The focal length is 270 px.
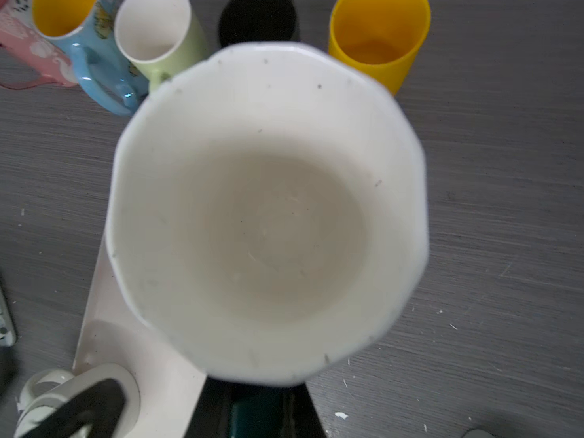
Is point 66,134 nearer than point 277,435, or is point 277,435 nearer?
point 277,435

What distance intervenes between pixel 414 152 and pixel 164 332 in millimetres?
73

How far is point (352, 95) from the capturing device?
0.226 ft

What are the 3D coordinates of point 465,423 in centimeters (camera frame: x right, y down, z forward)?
(17.0, 18.9, 28.1)

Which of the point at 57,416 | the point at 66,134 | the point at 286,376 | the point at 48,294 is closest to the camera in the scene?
the point at 286,376

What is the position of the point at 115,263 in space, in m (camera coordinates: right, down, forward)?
(-0.046, 0.011, 0.065)

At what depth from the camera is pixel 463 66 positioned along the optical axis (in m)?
0.32

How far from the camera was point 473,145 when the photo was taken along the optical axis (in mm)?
311

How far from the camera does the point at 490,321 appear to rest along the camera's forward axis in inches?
11.42

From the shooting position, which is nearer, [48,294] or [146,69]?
[146,69]

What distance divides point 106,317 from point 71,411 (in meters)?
0.26

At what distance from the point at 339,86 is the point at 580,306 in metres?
0.36

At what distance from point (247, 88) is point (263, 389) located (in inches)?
3.08

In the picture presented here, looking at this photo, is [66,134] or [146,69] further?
[66,134]

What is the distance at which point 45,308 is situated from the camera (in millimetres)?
333

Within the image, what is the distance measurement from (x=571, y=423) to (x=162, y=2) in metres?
0.55

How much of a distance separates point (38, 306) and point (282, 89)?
45.7 centimetres

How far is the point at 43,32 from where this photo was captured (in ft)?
0.82

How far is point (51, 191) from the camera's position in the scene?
353mm

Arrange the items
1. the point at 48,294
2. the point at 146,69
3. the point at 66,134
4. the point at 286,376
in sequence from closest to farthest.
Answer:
the point at 286,376 → the point at 146,69 → the point at 48,294 → the point at 66,134

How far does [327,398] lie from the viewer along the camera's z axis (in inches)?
11.57

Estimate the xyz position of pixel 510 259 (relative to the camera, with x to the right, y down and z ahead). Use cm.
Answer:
(22.2, 3.9, 29.5)

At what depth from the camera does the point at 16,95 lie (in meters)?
0.38
